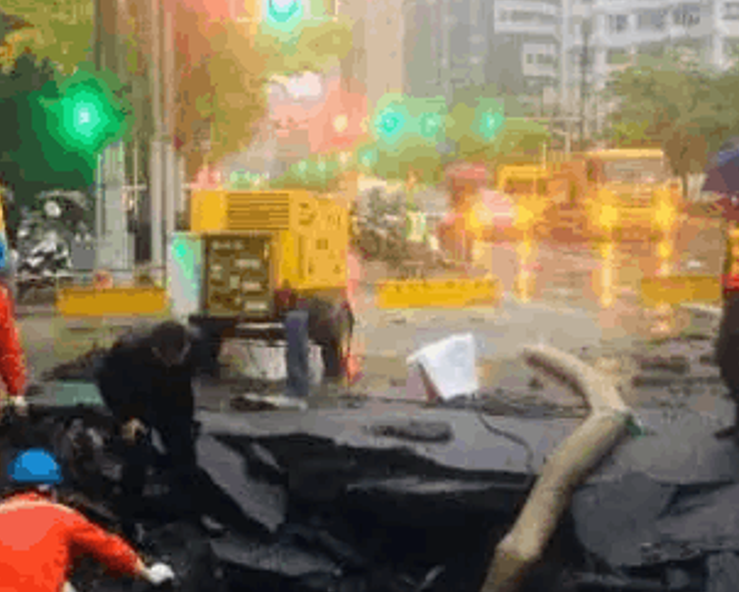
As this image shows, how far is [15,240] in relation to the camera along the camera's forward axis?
2195 centimetres

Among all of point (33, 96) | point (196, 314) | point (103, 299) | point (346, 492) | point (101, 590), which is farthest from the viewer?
point (33, 96)

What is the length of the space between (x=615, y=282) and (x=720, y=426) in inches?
529

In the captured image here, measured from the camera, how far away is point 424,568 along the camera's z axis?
8.40 m

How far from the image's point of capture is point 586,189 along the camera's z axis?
34389mm

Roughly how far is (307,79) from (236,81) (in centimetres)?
814

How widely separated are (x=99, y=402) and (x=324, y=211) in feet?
11.8

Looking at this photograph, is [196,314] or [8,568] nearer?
[8,568]

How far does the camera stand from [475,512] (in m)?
8.21

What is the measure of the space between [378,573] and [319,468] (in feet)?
2.64

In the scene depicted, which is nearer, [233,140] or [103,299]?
[103,299]

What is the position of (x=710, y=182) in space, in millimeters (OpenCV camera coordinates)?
(2077, -690, 8617)

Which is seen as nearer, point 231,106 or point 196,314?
point 196,314

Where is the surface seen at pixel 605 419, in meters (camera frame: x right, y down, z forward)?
(1.46, 0.77, 8.69)

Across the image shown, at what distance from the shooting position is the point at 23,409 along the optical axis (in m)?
7.12

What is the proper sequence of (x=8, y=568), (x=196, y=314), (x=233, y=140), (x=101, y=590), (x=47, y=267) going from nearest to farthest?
(x=8, y=568), (x=101, y=590), (x=196, y=314), (x=47, y=267), (x=233, y=140)

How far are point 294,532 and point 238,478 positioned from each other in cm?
50

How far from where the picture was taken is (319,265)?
40.3 ft

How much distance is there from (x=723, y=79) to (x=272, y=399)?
4435 cm

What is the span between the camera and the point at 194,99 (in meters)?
26.9

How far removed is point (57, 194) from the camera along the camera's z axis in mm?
24273

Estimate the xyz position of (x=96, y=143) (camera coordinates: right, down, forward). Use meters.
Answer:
(-3.27, -1.83, 16.61)

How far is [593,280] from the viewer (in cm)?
2312
